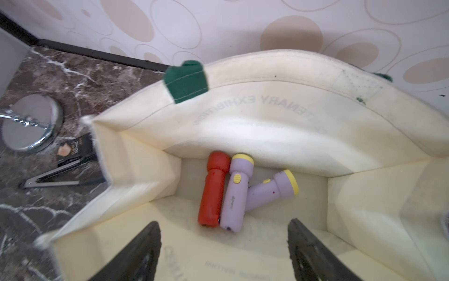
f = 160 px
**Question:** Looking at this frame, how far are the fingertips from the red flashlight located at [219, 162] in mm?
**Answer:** 200mm

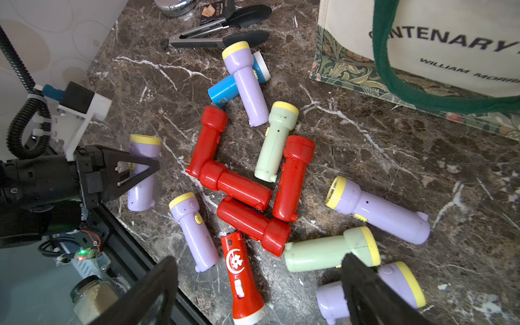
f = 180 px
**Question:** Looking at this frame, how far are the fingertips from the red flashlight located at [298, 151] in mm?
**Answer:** 197mm

